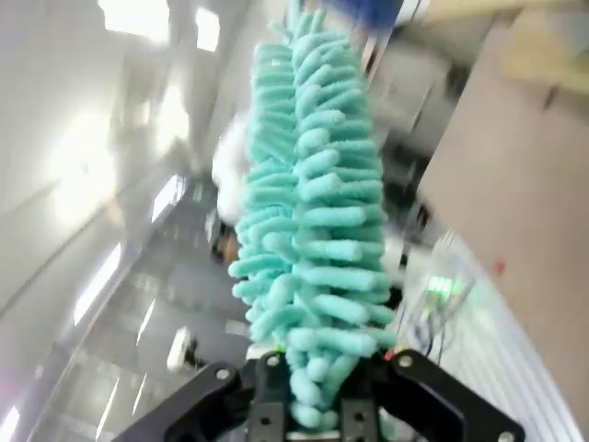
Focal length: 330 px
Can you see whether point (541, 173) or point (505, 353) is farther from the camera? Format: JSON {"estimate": "point (505, 353)"}
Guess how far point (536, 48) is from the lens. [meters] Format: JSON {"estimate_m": 0.389}
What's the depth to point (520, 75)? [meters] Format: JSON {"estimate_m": 0.431}
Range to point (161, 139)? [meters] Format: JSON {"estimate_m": 3.664}
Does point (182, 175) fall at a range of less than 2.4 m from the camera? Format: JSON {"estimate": false}
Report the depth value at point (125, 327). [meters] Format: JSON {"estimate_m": 2.845}
